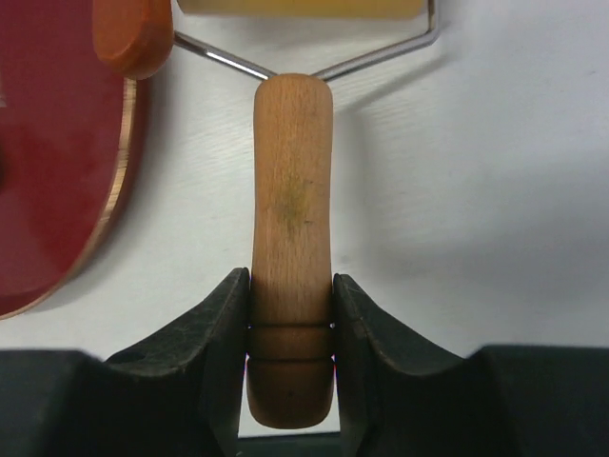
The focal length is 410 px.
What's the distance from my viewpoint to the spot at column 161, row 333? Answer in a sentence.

The picture puts the spot at column 161, row 333 at a depth of 88mm.

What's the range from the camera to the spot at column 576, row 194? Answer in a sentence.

Along the camera's viewing axis, the spot at column 576, row 194 is 174mm out.

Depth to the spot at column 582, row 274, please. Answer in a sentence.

In this image, the depth of the spot at column 582, row 274 is roughly 178mm.

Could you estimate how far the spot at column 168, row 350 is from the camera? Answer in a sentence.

The spot at column 168, row 350 sits 77mm from the camera.

